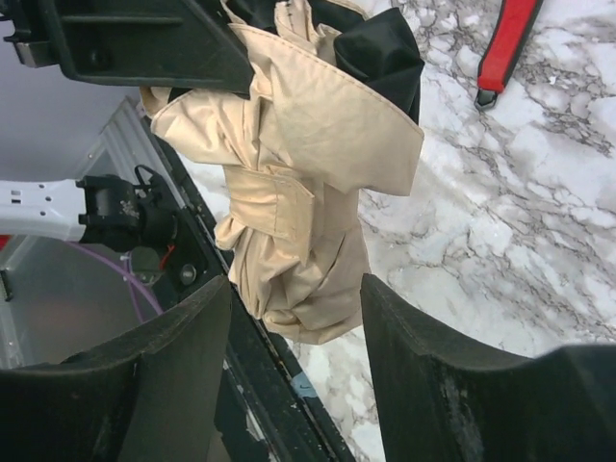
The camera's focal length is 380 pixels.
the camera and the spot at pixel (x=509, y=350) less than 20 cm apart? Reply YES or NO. NO
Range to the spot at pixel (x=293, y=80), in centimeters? 11.9
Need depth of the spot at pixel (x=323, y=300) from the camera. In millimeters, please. 175
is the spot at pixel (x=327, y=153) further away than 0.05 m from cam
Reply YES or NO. YES
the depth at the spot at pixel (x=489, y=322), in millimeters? 359
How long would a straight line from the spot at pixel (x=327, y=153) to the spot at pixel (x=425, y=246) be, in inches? 11.7
